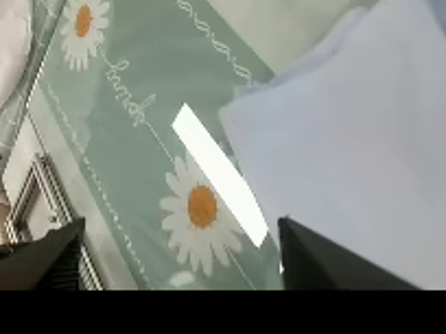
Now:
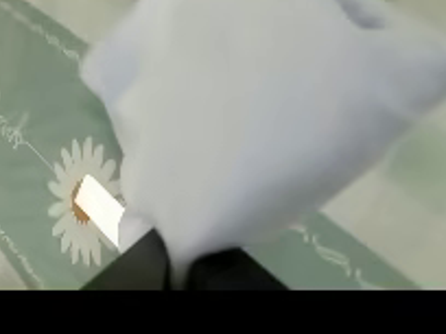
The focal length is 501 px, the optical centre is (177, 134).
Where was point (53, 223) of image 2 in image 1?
[166, 218]
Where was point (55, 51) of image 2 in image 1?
[195, 34]
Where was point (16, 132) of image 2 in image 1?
[139, 109]
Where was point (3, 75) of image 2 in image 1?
[132, 43]
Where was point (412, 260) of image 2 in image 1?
out of view
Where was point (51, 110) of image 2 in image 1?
[180, 98]
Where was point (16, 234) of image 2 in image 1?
[125, 213]
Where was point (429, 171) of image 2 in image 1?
out of view
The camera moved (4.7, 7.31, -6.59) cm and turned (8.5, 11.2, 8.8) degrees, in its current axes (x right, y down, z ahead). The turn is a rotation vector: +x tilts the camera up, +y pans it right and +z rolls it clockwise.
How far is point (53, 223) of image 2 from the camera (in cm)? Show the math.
In image 1: (166, 218)
Lens distortion: small
With the camera's turn undone = (166, 218) rotated by (-8.5, -11.2, -8.8) degrees = (84, 308)
Disparity in y = 308 - 223 = 85 px
Pixels from centre = 308 - 134 = 174 px
Depth = (focal length * move down - pixels from centre * move ahead) / disparity = (501 * 7.31 - 174 * (-6.59)) / 85 = (3662.31 - (-1146.66)) / 85 = 4808.97 / 85 = 56.6 cm
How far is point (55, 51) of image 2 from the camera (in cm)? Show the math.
In image 1: (195, 34)
Lens distortion: small
With the camera's turn undone = (195, 34) rotated by (-8.5, -11.2, -8.8) degrees = (87, 115)
Disparity in y = 115 - 51 = 64 px
Pixels from centre = 115 - 134 = -19 px
Depth = (focal length * move down - pixels from centre * move ahead) / disparity = (501 * 7.31 - (-19) * (-6.59)) / 64 = (3662.31 - 125.21) / 64 = 3537.1 / 64 = 55.3 cm
